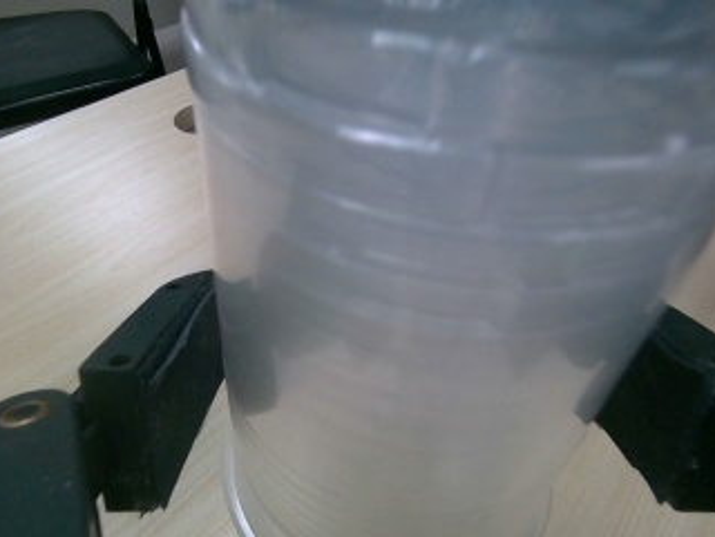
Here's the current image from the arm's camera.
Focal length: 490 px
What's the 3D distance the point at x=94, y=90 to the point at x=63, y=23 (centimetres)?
Straight line: 26.7 cm.
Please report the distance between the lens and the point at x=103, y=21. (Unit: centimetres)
That's 106.4 cm.
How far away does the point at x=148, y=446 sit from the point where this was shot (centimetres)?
I'd say 6.7 cm.
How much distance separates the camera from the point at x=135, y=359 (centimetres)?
Roughly 6.6 cm.
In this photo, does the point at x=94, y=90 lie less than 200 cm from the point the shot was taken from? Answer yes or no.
Yes.
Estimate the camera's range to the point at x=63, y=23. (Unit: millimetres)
About 1038 mm from the camera.
